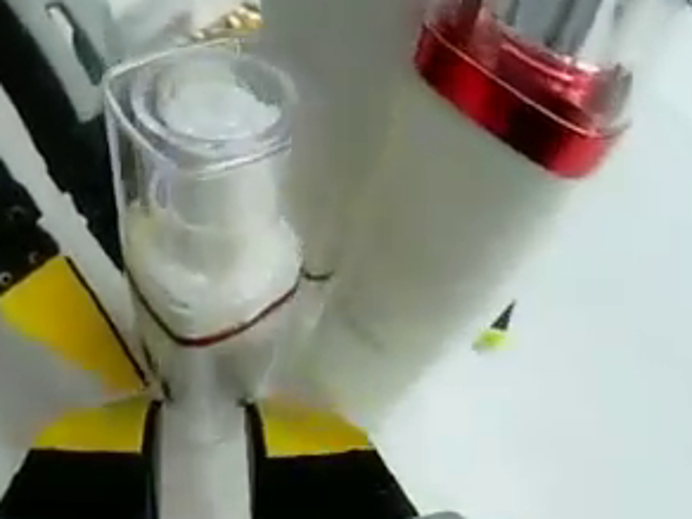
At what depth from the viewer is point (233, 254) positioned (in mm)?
79

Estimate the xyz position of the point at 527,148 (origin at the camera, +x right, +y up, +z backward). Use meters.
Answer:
(0.028, 0.015, -0.072)

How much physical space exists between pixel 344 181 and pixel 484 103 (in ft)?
0.181

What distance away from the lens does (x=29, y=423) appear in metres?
0.135

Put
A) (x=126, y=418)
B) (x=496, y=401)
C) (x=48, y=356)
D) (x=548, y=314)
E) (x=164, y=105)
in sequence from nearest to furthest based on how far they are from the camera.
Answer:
1. (x=164, y=105)
2. (x=126, y=418)
3. (x=48, y=356)
4. (x=496, y=401)
5. (x=548, y=314)

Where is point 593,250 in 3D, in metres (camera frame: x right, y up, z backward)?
(0.131, 0.000, -0.241)

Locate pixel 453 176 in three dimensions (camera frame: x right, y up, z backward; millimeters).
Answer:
(19, 13, -84)

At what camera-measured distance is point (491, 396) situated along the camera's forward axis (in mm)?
182

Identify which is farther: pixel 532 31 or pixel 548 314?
pixel 548 314

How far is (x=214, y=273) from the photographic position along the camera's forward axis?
0.266 ft

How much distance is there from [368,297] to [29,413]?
0.379 ft

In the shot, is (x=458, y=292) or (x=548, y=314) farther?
(x=548, y=314)

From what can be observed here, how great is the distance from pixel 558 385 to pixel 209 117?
180 millimetres

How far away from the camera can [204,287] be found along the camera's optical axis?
0.268ft

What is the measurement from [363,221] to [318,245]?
31 millimetres

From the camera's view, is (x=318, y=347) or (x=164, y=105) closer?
(x=164, y=105)

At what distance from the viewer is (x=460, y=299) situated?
100mm

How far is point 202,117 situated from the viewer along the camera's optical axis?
0.215ft

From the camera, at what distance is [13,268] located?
0.097 m

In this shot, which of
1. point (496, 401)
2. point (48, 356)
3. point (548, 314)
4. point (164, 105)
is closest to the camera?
point (164, 105)

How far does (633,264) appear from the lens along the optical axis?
24.3 centimetres

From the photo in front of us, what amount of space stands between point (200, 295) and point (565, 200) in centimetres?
6.3
